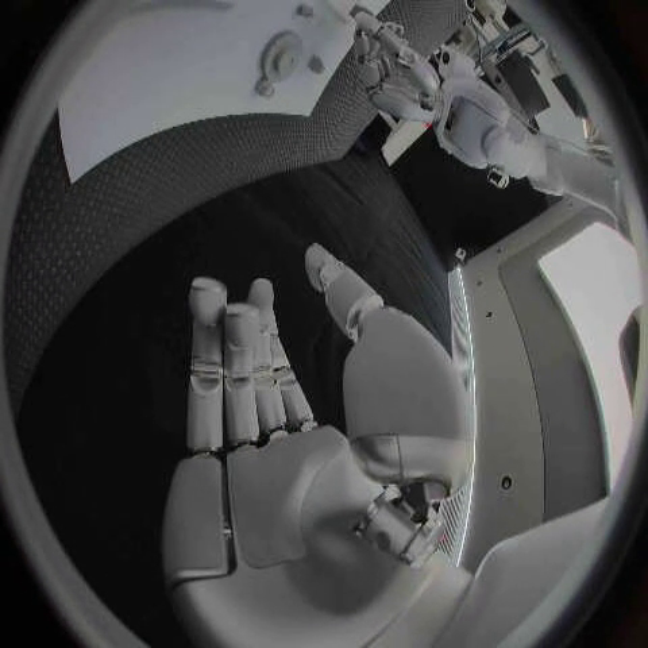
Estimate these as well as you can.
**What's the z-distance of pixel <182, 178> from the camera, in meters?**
It's roughly 0.177 m from the lens.

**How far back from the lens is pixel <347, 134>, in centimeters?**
The camera is 49.5 cm from pixel <347, 134>.

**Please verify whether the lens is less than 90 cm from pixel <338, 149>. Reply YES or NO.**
YES

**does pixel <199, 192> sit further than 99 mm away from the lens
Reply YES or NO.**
YES

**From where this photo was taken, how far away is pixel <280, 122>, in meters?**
Depth: 0.245 m.

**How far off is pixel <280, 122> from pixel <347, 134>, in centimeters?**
Looks like 38.2 cm.

